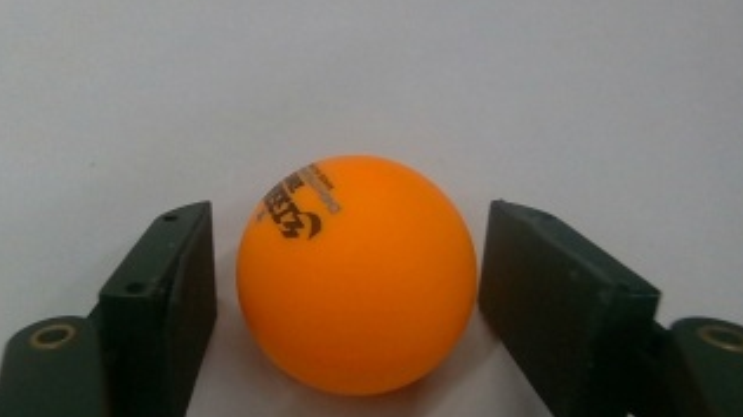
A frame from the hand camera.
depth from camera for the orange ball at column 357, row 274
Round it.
That's 7 centimetres.

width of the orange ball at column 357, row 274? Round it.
About 4 centimetres.

